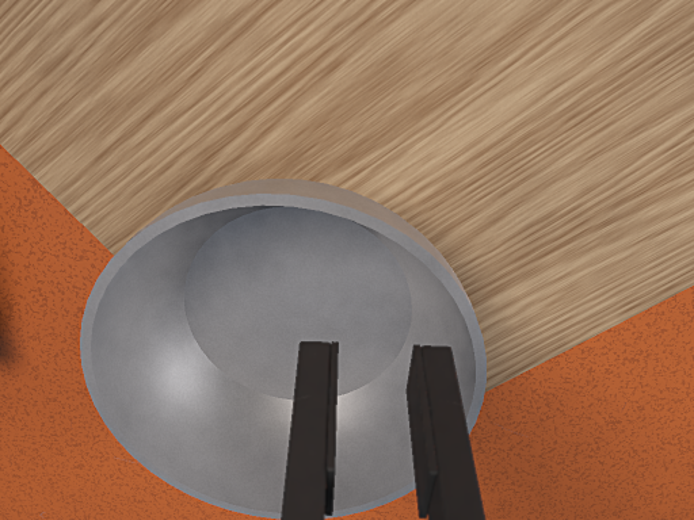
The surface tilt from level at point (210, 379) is 48 deg.
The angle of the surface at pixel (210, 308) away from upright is 90 deg.
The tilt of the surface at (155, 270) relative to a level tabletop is 59 deg.
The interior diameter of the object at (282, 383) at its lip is 0.130m.
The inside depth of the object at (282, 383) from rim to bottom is 0.045m.
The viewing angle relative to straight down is 27 deg.
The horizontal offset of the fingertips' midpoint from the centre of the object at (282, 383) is 0.052m.
